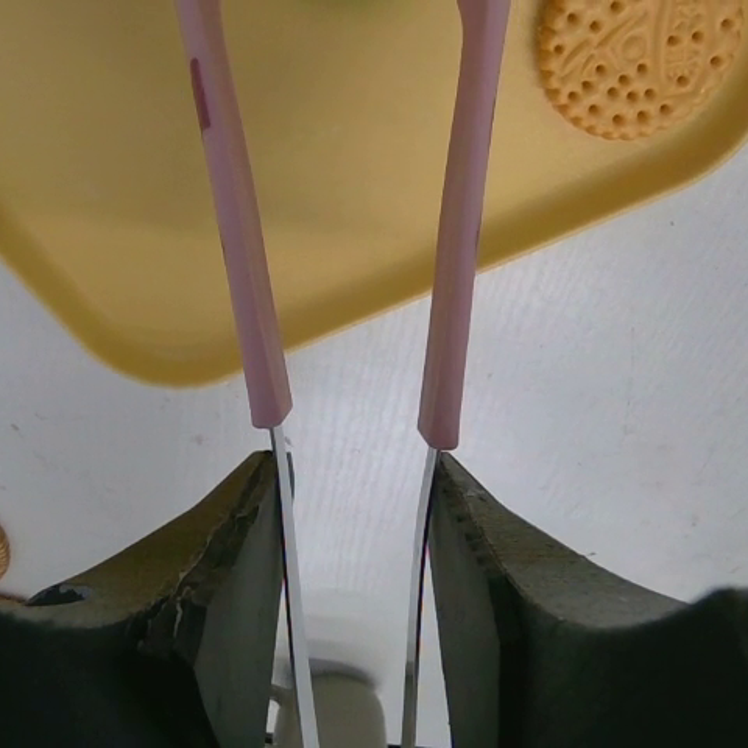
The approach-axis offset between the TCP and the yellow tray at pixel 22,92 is 10 cm.
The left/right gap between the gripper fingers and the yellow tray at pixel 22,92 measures 9 cm left.
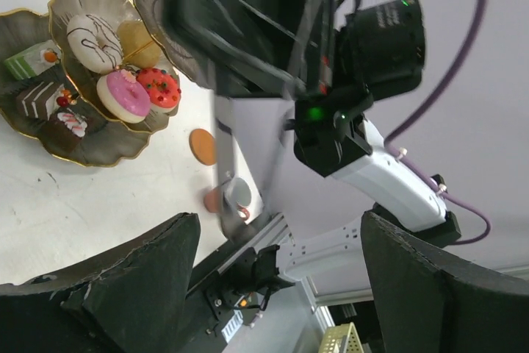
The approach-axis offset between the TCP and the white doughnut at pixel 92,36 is 28 cm.
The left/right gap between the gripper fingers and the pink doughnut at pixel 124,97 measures 19 cm left.
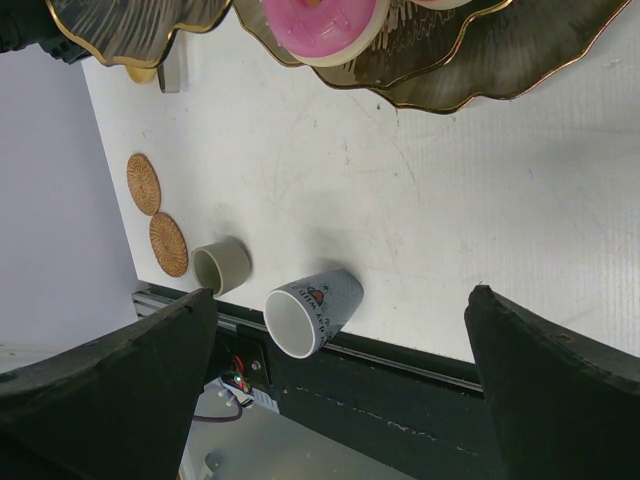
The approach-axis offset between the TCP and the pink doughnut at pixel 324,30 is 13 cm.
